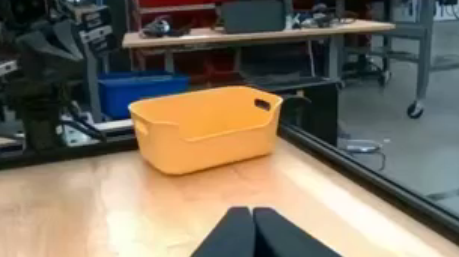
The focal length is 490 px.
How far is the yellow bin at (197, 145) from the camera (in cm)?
67.5
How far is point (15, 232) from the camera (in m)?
0.52
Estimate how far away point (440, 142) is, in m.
3.15
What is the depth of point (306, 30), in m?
3.06
